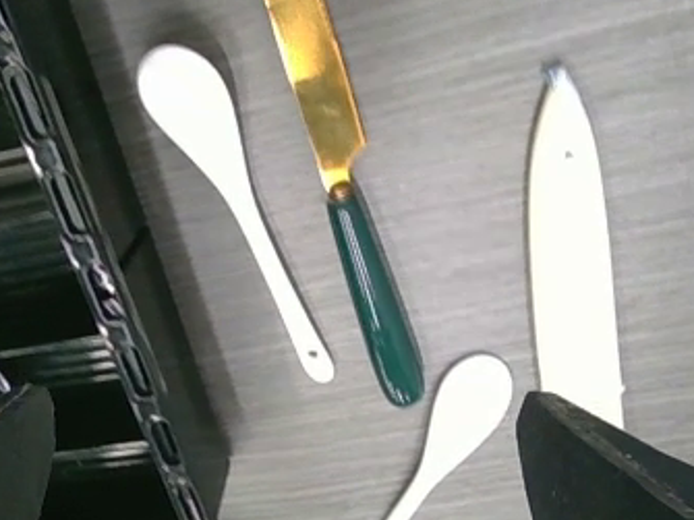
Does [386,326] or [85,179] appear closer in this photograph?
[85,179]

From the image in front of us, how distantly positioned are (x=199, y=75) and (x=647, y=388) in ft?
0.601

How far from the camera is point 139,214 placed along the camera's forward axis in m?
0.256

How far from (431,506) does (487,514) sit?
0.022 meters

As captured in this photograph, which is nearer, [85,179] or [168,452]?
[85,179]

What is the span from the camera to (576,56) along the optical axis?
236mm

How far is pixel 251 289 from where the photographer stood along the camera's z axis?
0.907 ft

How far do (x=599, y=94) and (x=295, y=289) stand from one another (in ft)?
0.368

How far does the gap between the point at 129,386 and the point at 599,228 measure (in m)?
0.151

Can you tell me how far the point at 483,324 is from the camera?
27.7cm

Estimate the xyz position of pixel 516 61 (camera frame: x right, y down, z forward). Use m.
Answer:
(0.048, -0.056, 0.237)

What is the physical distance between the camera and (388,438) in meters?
0.303

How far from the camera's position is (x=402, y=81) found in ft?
0.791

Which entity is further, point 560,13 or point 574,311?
point 574,311

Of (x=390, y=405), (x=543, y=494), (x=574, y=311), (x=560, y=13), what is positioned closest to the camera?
(x=543, y=494)

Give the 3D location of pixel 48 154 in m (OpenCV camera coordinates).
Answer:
(-0.076, -0.027, 0.202)

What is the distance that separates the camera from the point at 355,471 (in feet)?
1.019

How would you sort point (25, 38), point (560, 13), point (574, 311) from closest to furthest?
point (25, 38) < point (560, 13) < point (574, 311)

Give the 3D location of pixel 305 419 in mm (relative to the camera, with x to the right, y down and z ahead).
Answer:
(-16, 60, 301)

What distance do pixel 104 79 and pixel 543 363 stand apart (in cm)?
17.1

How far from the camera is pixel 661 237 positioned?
10.21 inches

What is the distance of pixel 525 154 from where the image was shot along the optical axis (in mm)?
249

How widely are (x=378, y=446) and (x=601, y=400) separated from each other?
8.2 cm
